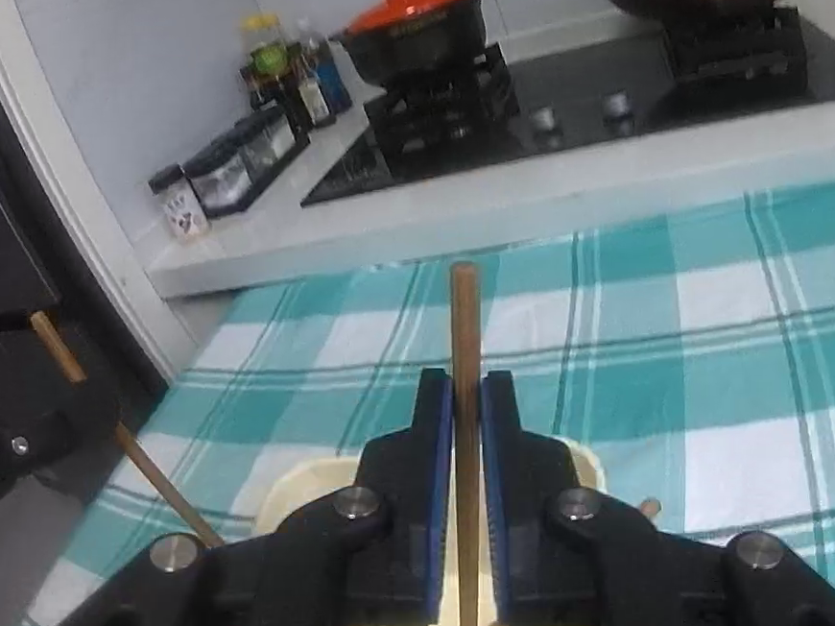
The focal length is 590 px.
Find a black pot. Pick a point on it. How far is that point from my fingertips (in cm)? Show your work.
Where the fingertips would meet: pixel (466, 391), depth ≈ 12.9 cm
Black pot: pixel (448, 35), depth ≈ 76.6 cm
Forward = object depth − fingertip depth = 76.6 − 12.9 = 63.7 cm
Right of the fingertips ≈ -1.9 cm
Down from the fingertips ≈ -29.7 cm
Straight-line distance = √(forward² + right² + down²) = √(63.7² + (-1.9)² + (-29.7)²) = 70.3 cm
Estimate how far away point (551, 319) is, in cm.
48.9
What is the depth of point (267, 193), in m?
0.859
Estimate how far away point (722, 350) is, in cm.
39.2
